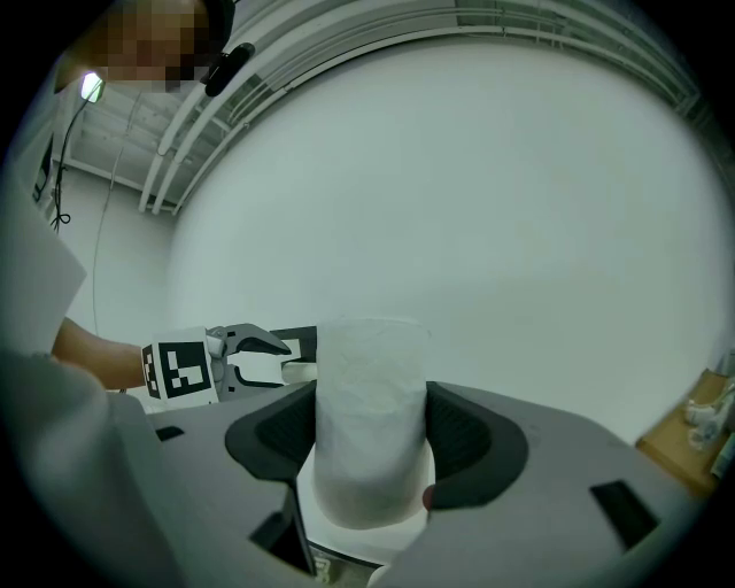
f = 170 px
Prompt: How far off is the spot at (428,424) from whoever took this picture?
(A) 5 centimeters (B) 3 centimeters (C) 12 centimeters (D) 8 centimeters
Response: (D) 8 centimeters

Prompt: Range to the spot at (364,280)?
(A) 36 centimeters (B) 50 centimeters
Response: (A) 36 centimeters

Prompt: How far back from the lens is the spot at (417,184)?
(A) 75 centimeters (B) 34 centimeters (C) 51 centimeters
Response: (B) 34 centimeters

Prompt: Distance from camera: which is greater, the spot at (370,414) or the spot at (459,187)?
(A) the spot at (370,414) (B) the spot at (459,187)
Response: (B) the spot at (459,187)

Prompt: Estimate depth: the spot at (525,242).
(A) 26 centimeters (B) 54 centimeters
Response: (A) 26 centimeters

